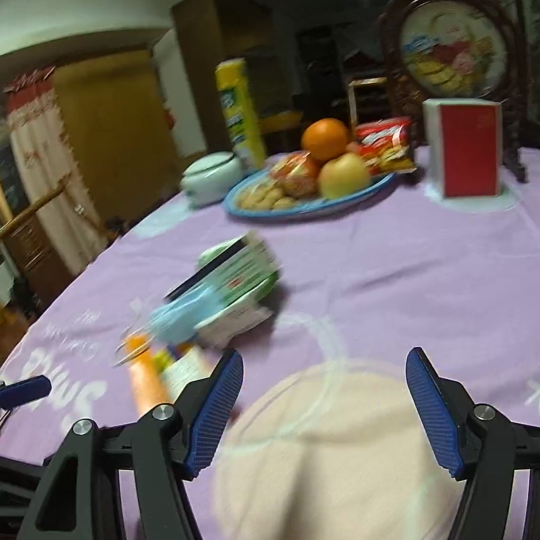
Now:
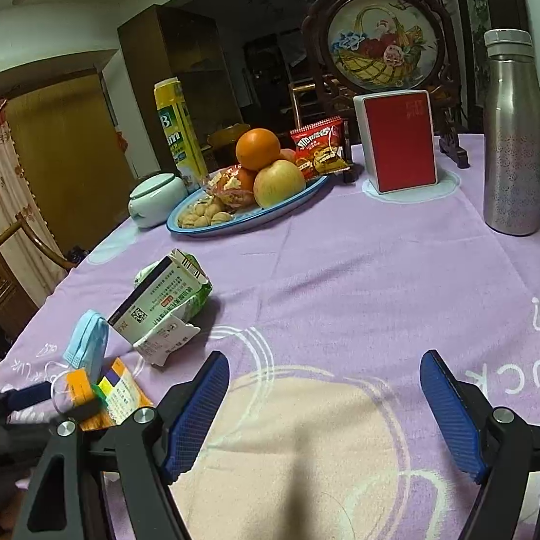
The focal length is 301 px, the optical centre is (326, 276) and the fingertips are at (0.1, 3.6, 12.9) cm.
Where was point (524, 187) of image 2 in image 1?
out of view
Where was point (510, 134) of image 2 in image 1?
out of view
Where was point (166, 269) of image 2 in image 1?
[239, 251]
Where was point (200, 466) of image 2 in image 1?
[260, 456]
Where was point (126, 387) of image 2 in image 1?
[190, 363]
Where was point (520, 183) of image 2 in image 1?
out of view
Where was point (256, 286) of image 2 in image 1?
[326, 277]
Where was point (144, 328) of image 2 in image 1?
[211, 307]
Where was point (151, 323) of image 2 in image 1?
[216, 302]
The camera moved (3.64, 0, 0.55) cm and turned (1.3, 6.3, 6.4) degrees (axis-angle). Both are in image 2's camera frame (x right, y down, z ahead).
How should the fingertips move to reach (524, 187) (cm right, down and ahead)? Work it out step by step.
In image 1: out of view, so can't triangulate
Depth by eye ≈ 24.6 cm
Right of the camera ≈ 20.0 cm
Down from the camera ≈ -9.0 cm
From the fingertips = (right, down, depth) - fingertips = (20.0, -9.0, 24.6) - (0.1, 3.6, 12.9) = (19.9, -12.6, 11.7) cm
Would closing now pinch that exact spot? no
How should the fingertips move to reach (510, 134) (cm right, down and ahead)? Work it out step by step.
In image 1: out of view, so can't triangulate
Depth by eye ≈ 22.6 cm
Right of the camera ≈ 17.8 cm
Down from the camera ≈ -13.8 cm
From the fingertips = (right, down, depth) - fingertips = (17.8, -13.8, 22.6) - (0.1, 3.6, 12.9) = (17.7, -17.4, 9.7) cm
Would closing now pinch that exact spot? no
